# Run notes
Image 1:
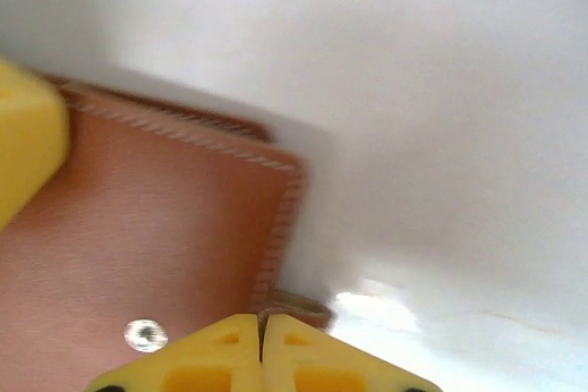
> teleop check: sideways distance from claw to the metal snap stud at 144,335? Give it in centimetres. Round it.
3 cm left.
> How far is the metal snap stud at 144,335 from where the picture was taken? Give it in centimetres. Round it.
Around 11 cm.
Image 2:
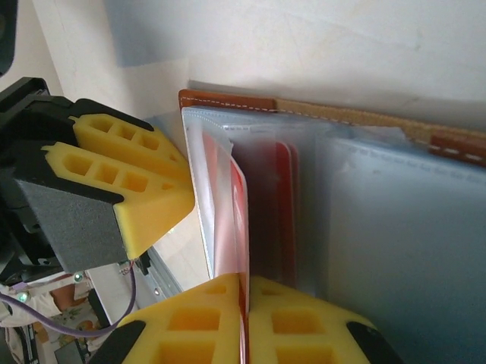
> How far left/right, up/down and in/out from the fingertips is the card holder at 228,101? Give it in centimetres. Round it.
1 cm left, 5 cm up, 4 cm forward.
